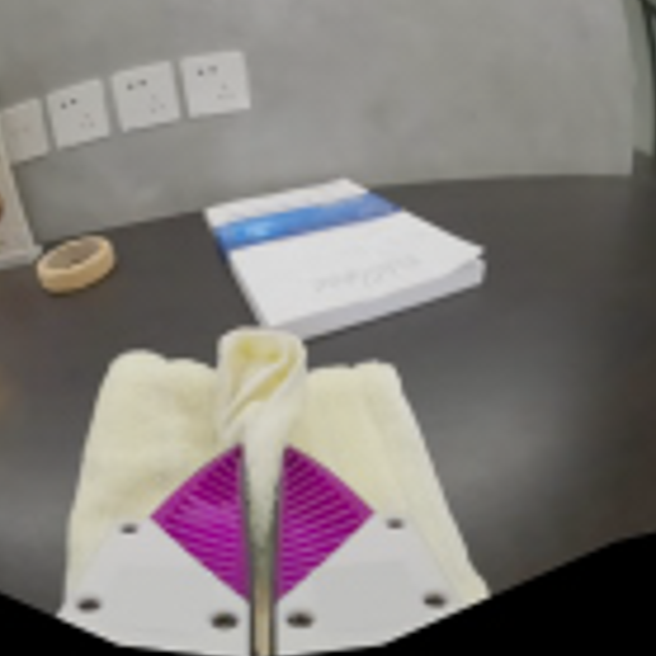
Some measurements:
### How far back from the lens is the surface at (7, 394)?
About 268 millimeters from the camera.

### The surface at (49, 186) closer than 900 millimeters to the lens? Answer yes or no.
Yes.

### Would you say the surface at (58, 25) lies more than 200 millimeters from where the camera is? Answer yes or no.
Yes.

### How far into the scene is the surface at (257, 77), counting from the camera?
494 millimeters.

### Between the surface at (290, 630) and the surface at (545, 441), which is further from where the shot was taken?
I'd go with the surface at (545, 441).

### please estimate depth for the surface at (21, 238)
That's 473 millimeters.

